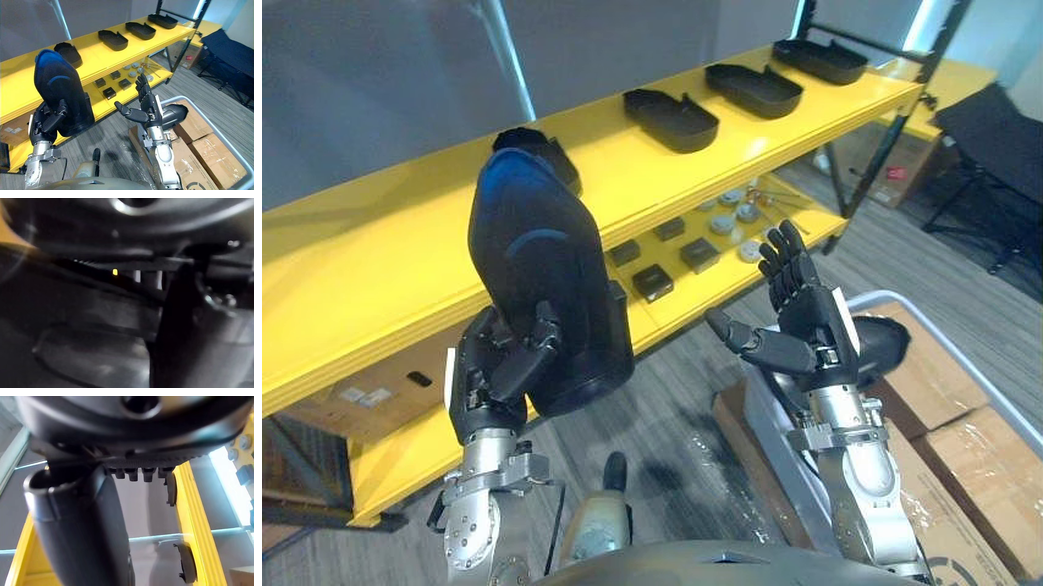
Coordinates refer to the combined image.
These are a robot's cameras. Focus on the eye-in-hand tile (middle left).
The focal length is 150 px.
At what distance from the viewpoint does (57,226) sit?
0.052m

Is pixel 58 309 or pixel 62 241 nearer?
pixel 62 241

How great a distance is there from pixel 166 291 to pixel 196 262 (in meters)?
0.034

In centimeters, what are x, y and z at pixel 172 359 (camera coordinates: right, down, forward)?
(2.1, 3.1, 6.8)

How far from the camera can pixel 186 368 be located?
6.1 cm

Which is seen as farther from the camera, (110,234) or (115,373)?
(115,373)

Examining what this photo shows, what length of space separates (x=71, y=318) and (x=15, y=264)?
0.043 meters

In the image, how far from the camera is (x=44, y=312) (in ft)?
0.317

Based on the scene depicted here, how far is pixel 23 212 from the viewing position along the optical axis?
0.168ft

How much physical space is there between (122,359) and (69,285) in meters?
0.058

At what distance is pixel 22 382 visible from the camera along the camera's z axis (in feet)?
0.335

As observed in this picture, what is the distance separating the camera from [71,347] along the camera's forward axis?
10.0 cm

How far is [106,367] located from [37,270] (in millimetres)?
74

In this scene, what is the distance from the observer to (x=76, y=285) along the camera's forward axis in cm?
9.1

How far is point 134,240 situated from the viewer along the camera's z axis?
0.052 meters

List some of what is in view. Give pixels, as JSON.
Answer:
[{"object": "housing", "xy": [71, 338]}]

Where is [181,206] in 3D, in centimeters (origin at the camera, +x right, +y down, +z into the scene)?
(1.6, -2.5, 4.4)

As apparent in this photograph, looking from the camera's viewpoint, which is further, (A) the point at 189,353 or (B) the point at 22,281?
(B) the point at 22,281
